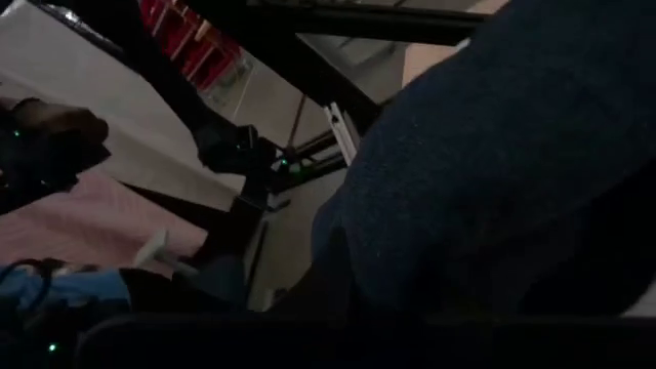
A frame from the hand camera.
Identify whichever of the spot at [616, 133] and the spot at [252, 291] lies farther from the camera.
the spot at [252, 291]

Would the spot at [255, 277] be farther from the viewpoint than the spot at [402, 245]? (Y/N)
Y

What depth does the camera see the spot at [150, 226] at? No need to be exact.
around 1.9m

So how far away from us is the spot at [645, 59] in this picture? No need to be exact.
around 0.1m

